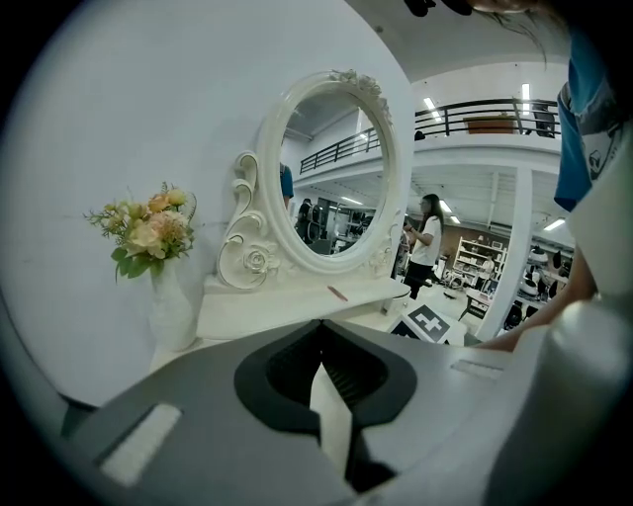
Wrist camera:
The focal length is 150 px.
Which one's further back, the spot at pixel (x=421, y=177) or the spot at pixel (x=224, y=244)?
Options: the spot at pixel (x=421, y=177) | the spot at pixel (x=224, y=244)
the spot at pixel (x=421, y=177)
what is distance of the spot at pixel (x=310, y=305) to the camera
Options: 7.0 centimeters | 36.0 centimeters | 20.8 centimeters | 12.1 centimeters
36.0 centimeters
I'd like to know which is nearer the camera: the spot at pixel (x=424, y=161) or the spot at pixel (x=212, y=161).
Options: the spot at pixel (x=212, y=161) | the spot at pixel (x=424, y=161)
the spot at pixel (x=212, y=161)
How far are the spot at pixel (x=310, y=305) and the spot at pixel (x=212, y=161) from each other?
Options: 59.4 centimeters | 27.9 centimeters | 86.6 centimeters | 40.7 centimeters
40.7 centimeters
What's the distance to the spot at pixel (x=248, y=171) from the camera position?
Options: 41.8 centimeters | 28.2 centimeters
28.2 centimeters
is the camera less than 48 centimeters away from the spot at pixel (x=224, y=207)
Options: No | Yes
Yes
